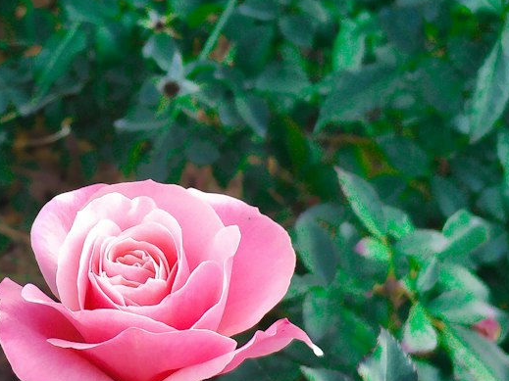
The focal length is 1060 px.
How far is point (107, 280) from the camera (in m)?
0.269
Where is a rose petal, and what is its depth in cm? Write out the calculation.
Position in the image: (158, 357)
Edge pixels: (24, 379), (229, 357)
Apparent size = sqrt((229 - 24)**2 + (379 - 357)**2) = 206 px
Actual size ~ 5.2 cm
Distance from the camera = focal length * actual size / apparent size = 1060 * 5.2 / 206 = 26.8 cm
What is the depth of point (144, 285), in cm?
27.1
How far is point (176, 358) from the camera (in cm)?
26.9
